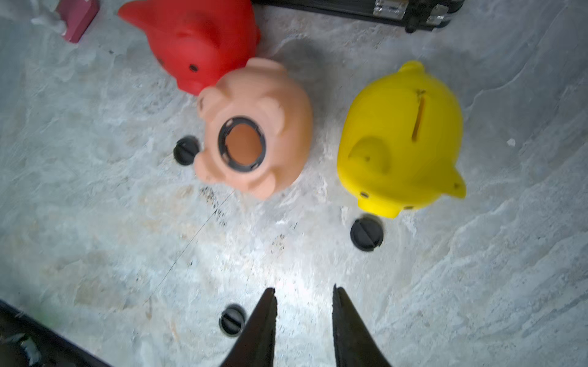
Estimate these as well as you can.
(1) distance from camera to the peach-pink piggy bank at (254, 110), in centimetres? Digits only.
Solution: 16.4
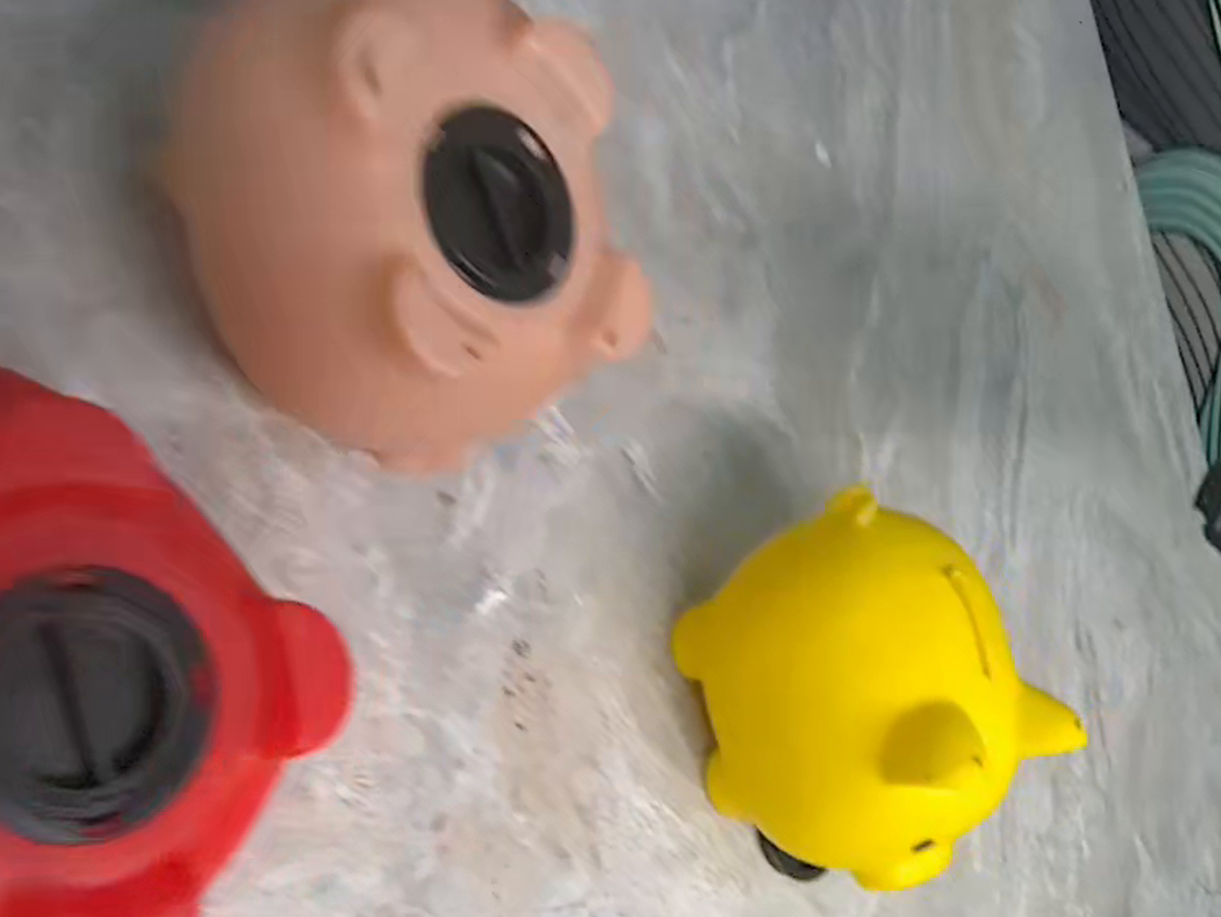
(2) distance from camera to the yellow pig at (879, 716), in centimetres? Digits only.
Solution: 34.3
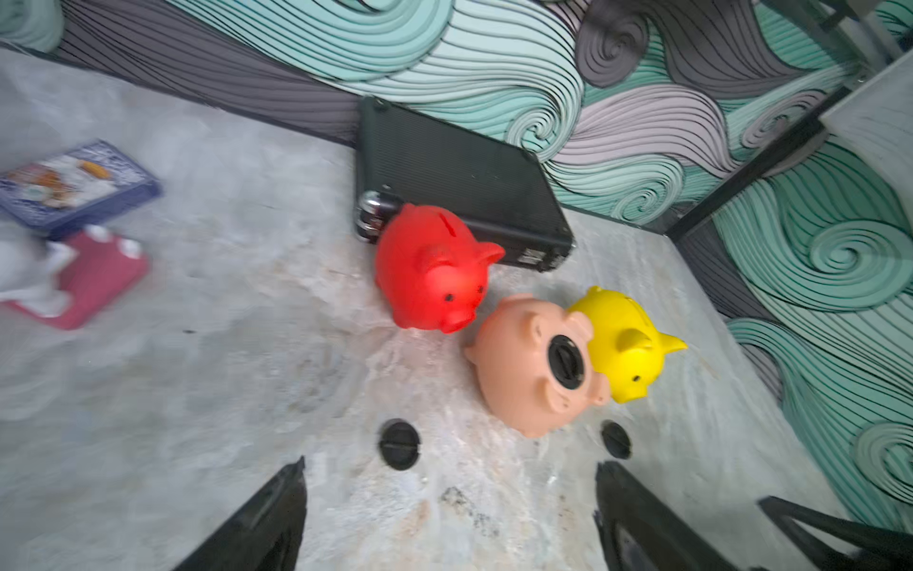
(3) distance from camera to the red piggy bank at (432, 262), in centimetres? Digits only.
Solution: 27.1
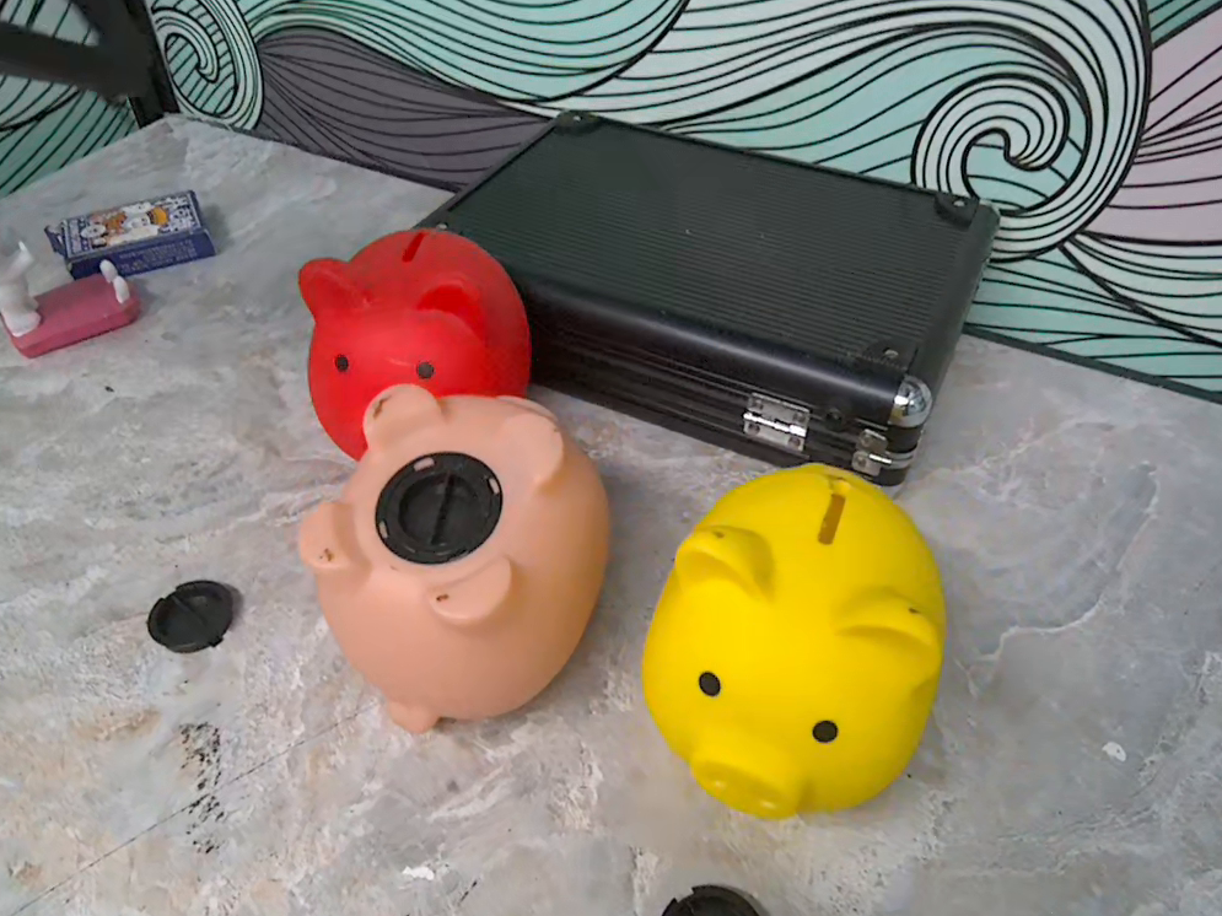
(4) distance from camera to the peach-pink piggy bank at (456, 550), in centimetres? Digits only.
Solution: 27.5
